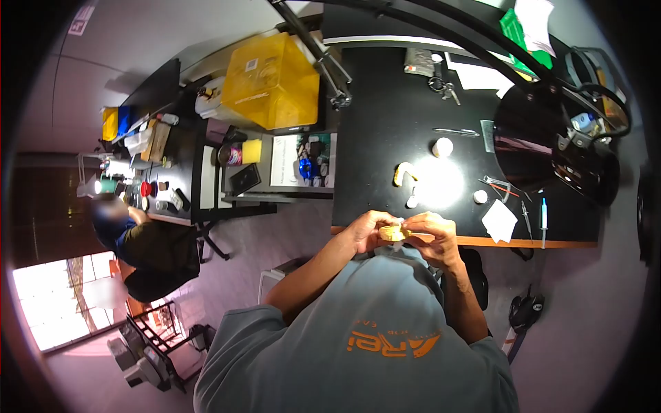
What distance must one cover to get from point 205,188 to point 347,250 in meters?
0.764

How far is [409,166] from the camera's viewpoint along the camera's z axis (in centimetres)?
52.7

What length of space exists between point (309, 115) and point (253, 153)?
1.058 feet

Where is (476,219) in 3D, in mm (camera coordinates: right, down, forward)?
(403, 16, 486)

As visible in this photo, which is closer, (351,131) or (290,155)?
(351,131)

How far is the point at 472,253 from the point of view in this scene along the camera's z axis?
88.5 centimetres

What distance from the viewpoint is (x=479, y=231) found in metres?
0.483

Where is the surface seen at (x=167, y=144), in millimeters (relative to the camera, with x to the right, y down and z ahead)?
(-828, -352, 791)

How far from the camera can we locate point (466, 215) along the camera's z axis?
0.498 metres

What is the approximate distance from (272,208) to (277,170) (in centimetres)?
71.2

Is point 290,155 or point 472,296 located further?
point 290,155

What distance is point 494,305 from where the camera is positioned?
3.806 ft

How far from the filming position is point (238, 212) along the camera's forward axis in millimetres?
1484

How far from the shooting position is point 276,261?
59.78 inches

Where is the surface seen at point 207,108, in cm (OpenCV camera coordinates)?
(-45.1, -38.6, 60.4)

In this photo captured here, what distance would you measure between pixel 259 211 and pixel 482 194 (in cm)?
137.1

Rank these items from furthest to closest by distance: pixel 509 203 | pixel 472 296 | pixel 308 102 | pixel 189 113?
pixel 189 113, pixel 308 102, pixel 509 203, pixel 472 296

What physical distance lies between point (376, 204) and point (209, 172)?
78.1cm

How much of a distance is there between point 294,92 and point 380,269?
65.8 cm

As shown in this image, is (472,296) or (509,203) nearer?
(472,296)

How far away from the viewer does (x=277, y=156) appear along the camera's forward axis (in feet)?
2.728

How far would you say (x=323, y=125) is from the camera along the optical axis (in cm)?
77.9

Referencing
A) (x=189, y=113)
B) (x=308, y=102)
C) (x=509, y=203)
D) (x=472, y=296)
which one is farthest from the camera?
(x=189, y=113)
